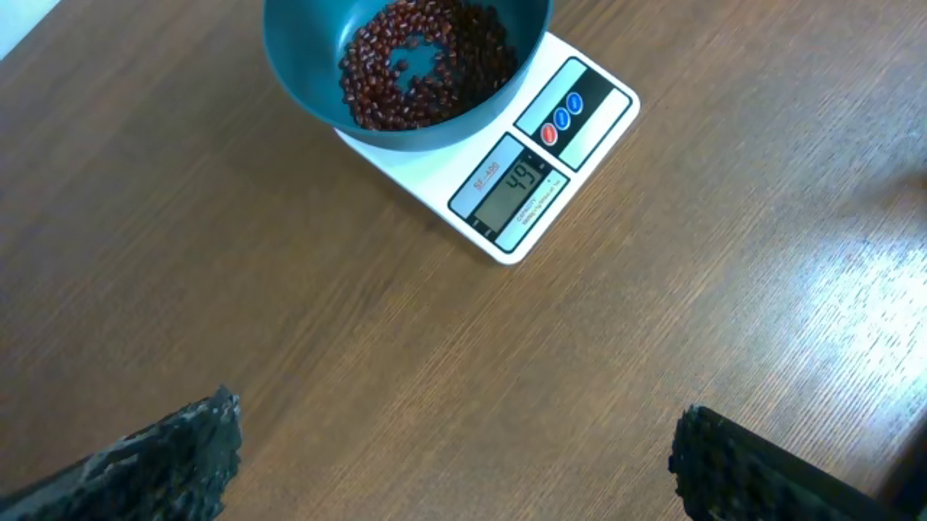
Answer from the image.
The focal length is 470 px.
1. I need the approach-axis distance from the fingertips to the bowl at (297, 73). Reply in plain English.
Looks like 23.6 cm.
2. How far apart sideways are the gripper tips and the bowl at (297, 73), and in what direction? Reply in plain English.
Probably 10.2 cm to the left.
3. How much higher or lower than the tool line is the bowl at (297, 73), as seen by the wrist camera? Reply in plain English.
I'd say 5.0 cm up.
